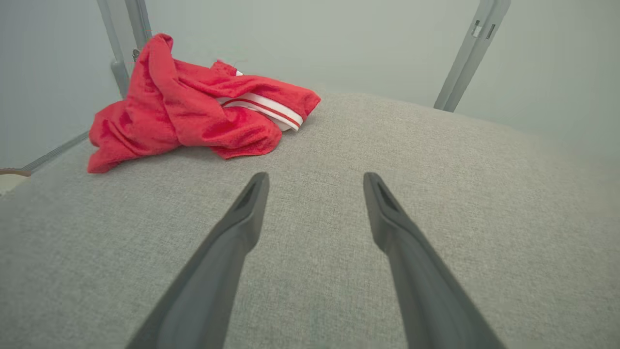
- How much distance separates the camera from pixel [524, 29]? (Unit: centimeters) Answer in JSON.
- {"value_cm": 57}
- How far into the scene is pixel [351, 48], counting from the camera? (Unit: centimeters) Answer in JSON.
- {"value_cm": 68}
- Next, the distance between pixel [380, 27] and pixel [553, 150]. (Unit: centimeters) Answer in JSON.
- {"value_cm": 49}
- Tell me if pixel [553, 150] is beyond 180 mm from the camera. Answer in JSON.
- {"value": true}
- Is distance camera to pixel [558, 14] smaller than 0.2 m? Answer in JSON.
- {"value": false}
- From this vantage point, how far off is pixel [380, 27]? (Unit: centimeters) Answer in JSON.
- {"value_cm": 63}
